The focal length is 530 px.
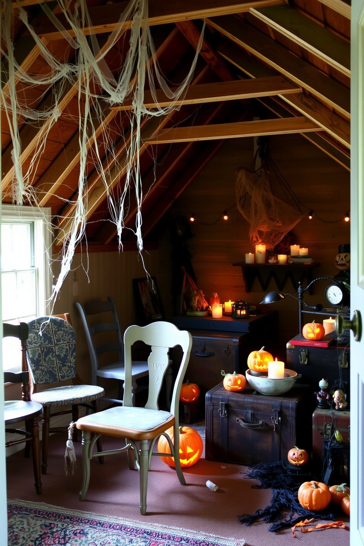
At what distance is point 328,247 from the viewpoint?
507 cm

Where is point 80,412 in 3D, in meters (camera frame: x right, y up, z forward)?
(-0.80, -1.10, 4.15)

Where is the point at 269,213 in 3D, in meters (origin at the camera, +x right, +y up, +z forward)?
(0.75, 0.52, 4.53)

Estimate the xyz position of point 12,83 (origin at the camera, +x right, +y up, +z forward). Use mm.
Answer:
(-643, 717, 1997)

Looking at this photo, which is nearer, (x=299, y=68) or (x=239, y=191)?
(x=299, y=68)

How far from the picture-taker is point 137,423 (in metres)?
2.75

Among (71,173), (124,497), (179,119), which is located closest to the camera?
(124,497)

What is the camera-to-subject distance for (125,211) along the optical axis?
14.6 ft

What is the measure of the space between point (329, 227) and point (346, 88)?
276 centimetres

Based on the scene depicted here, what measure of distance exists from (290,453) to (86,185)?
2257 mm

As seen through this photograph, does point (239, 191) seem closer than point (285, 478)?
No

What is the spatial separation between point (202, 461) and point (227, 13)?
2.61 meters

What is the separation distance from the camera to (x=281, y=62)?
8.50 feet

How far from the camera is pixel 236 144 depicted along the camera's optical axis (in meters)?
5.35

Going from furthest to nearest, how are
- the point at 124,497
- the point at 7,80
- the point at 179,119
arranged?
the point at 179,119 > the point at 124,497 > the point at 7,80

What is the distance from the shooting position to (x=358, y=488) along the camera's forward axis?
1.42m

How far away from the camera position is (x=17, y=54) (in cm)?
255

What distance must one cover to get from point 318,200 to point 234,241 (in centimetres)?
94

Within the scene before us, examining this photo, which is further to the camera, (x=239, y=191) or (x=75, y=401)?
(x=239, y=191)

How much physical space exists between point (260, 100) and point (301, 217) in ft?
3.41

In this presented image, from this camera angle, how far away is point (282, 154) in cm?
518

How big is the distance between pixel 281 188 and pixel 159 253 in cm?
148

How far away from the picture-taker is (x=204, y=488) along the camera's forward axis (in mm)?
3018
